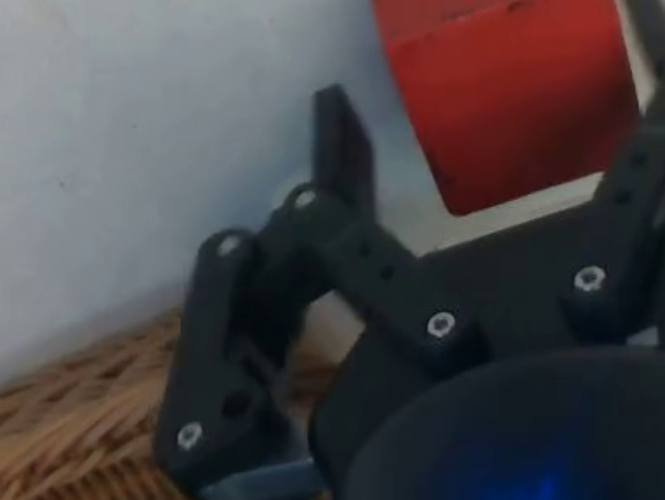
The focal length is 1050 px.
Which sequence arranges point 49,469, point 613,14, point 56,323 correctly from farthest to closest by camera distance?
point 56,323, point 49,469, point 613,14

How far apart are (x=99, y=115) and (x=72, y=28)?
25 millimetres

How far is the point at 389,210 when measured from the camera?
30.5 centimetres

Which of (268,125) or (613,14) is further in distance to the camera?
(268,125)

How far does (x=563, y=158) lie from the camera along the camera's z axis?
23.6cm

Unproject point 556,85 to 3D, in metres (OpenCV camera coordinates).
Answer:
(0.048, -0.035, 0.224)

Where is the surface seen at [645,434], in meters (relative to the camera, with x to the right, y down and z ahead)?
(0.033, 0.019, 0.111)

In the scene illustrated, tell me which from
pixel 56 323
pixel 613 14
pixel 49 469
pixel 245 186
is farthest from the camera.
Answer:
pixel 56 323

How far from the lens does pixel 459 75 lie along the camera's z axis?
222mm

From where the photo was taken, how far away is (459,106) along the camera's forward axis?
0.227m

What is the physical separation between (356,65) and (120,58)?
0.061 m

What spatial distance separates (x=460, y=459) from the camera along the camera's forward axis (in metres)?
0.116

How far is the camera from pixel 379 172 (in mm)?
296

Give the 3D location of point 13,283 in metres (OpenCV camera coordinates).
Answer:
(-0.093, 0.010, 0.312)

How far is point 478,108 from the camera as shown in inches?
8.93

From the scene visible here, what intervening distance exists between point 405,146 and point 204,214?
0.199ft

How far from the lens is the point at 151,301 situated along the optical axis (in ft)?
1.049

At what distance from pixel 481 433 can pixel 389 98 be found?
0.576ft

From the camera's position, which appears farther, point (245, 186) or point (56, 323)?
point (56, 323)

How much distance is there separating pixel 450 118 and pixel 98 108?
0.332 ft

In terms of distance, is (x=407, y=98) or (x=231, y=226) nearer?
(x=407, y=98)

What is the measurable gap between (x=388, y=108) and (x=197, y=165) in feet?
0.180

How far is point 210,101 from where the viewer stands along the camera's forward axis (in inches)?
11.00
